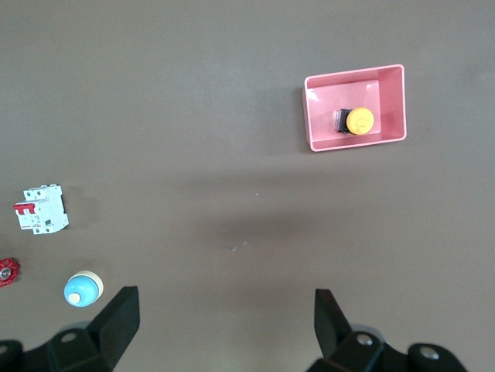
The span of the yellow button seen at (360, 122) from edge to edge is 3.8 cm.
